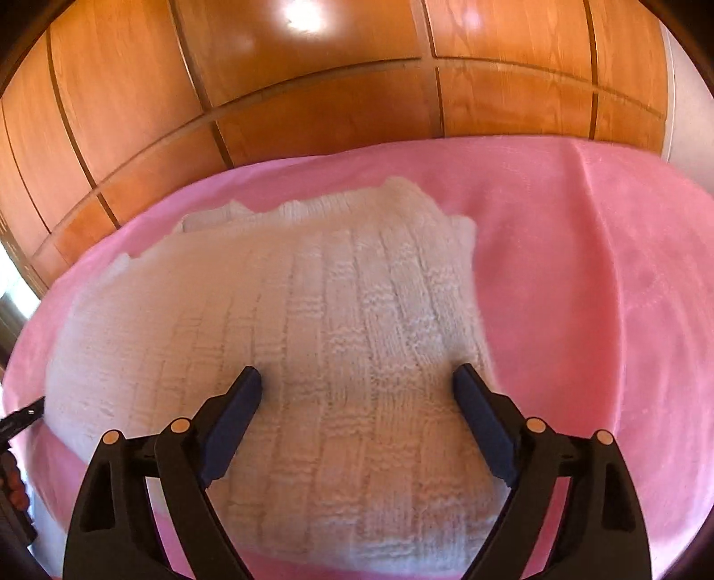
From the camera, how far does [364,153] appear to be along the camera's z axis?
0.332m

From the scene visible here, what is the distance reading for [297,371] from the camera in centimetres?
11.6

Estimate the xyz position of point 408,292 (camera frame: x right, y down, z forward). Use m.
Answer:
(0.025, -0.002, 0.132)

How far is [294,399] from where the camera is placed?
10.9 centimetres

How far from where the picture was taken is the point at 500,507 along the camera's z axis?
0.213 feet

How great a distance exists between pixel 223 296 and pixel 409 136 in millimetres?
410

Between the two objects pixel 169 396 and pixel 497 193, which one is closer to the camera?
pixel 169 396

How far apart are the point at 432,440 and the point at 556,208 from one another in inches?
9.03

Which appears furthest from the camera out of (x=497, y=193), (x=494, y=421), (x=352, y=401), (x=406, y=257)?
(x=497, y=193)

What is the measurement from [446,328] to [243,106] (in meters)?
0.467

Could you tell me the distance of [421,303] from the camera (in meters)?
0.128

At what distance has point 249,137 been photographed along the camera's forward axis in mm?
394

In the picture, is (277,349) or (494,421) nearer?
(494,421)

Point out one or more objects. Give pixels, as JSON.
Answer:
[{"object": "pink bedspread", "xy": [603, 290]}]

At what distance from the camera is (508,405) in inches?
3.00

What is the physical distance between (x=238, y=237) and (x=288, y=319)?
101 millimetres

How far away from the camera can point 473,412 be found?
0.087 m

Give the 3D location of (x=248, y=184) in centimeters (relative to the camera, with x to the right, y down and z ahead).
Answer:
(-16.0, -16.7, 36.2)
